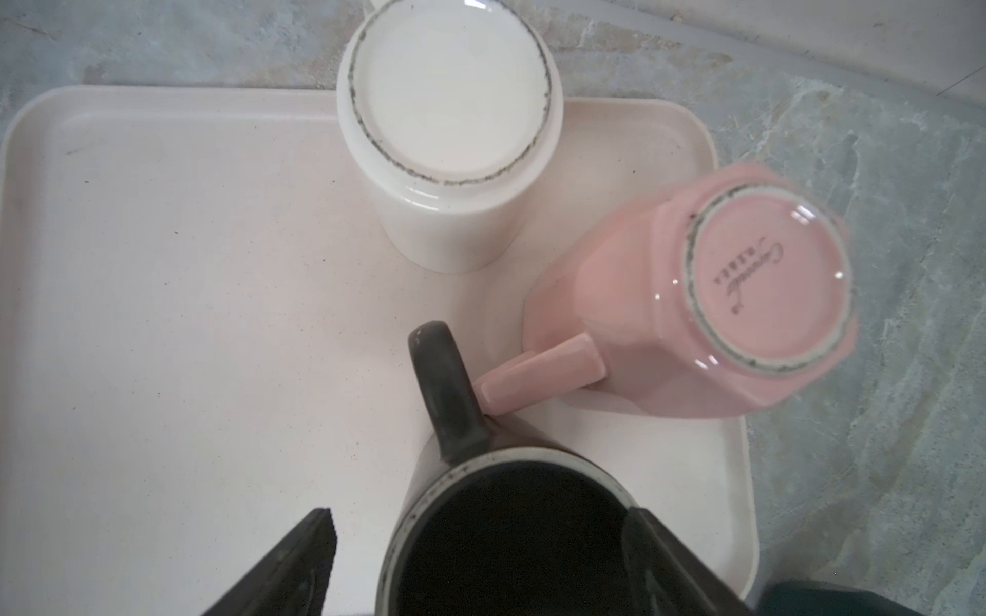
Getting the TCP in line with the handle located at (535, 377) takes 19 mm to the right and 21 mm up.
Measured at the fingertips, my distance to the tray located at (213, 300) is 189 mm.
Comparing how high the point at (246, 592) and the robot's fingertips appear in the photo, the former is lower.
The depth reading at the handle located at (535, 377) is 117 mm.
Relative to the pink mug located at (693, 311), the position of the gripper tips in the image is lower.
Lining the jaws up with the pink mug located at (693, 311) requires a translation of 54 mm to the right and 52 mm up.
